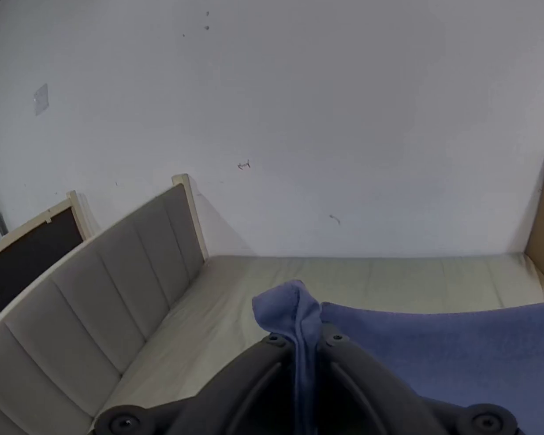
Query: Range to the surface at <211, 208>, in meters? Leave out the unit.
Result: 1.054
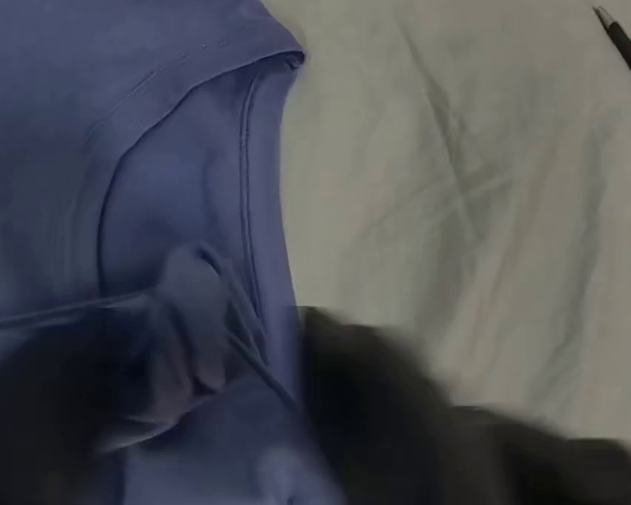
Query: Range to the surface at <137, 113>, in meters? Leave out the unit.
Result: 0.153
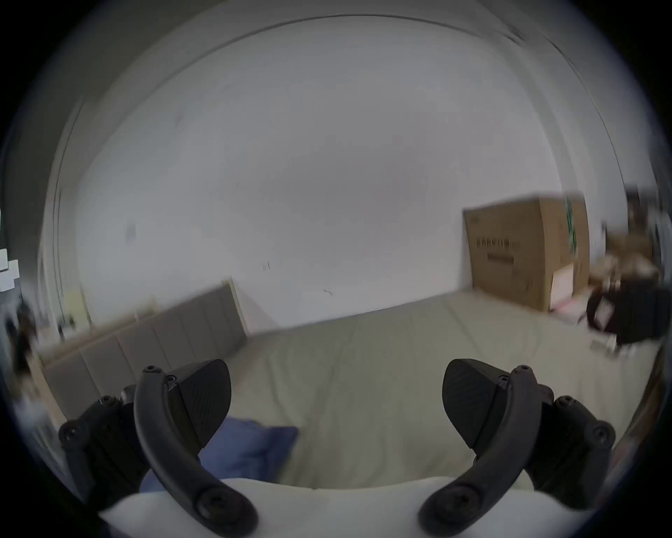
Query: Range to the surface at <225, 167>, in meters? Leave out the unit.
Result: 1.104
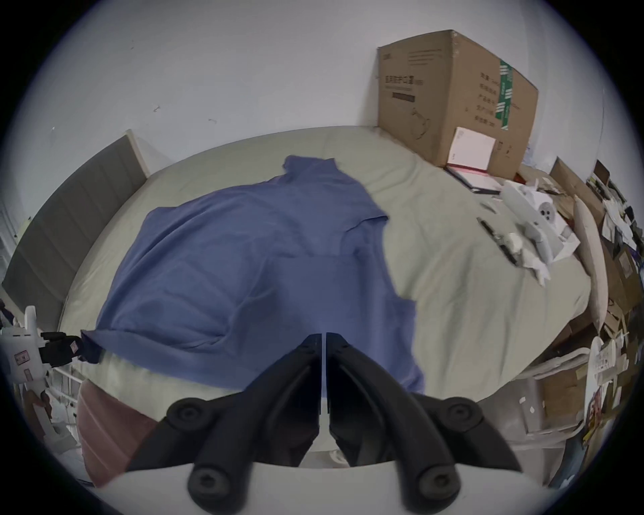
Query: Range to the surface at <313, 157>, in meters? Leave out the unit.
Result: 0.557
